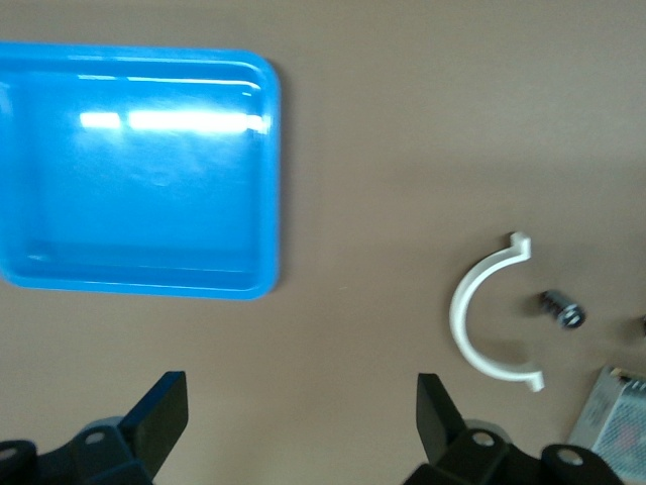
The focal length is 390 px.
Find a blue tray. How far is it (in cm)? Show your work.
Location: (265, 182)
Edges: (134, 293), (143, 47)
Apparent span = √((143 - 134)² + (293 - 47)²) = 246 px
Physical span ≈ 26.7 cm
Depth = focal length · physical span / apparent span = 390 · 26.7 / 246 = 42.3 cm
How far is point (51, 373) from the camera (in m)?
0.519
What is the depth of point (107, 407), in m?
0.531
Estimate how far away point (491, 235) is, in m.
0.452
